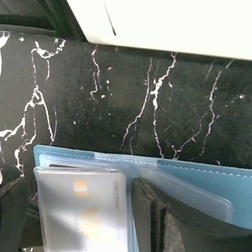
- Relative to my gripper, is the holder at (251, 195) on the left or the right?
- right
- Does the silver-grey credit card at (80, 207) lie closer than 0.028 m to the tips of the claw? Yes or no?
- yes
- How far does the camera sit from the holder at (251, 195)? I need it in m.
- 0.12 m
